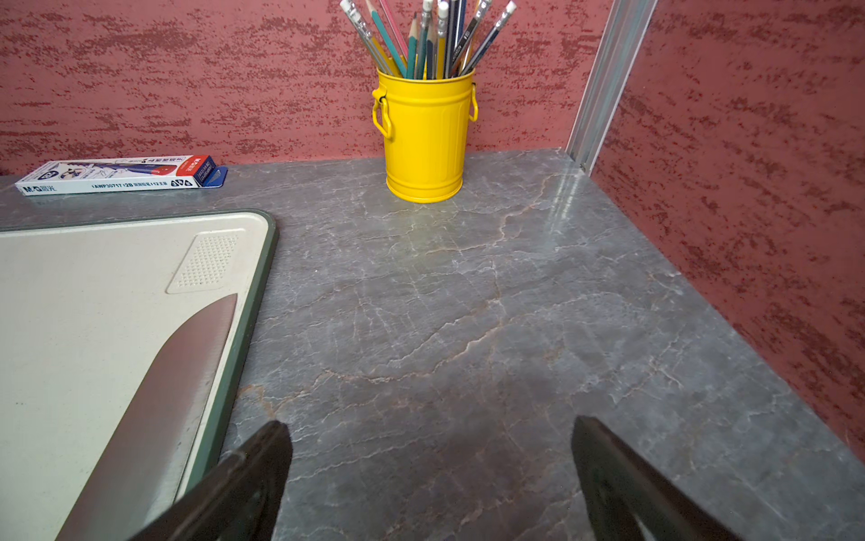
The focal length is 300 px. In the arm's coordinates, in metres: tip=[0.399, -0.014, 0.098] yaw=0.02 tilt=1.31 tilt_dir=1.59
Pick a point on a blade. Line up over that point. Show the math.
Blade: at (130, 489)
Spot straight below the gripper: (430, 513)
Gap right in the picture ~ -0.158 m
Gap up in the picture ~ 0.007 m
Picture right, in the arm's axes = (cos(yaw), sin(yaw)) = (cos(0.02), sin(0.02)) = (1.000, 0.020)
Picture up, in the arm's axes = (-sin(yaw), cos(yaw)) = (-0.020, 1.000)
Move = gap right * picture right + gap up * picture up = -0.158 * (1.000, 0.020) + 0.007 * (-0.020, 1.000) = (-0.158, 0.004) m
New position = tip + move = (0.399, -0.014) + (-0.158, 0.004) = (0.241, -0.010) m
Distance to move = sqrt((-0.158)**2 + 0.004**2) = 0.158 m
Already lined up (within 0.02 m)? 0.158 >= 0.02, so no
